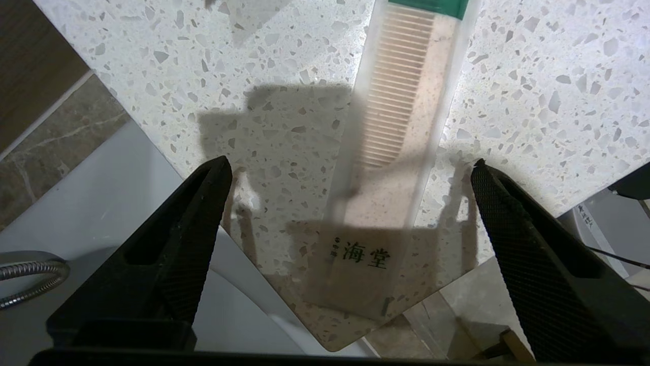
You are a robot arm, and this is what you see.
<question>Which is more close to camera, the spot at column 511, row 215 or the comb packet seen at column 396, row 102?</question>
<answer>The spot at column 511, row 215.</answer>
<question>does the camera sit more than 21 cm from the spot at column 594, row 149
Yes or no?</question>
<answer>No.</answer>
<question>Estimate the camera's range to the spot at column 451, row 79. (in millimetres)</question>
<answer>Roughly 126 mm.</answer>
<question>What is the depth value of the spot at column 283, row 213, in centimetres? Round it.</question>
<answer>Roughly 14 cm.</answer>
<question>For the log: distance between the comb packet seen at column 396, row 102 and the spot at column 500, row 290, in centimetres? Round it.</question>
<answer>Roughly 117 cm.</answer>
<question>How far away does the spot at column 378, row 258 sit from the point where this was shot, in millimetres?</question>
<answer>Roughly 144 mm.</answer>
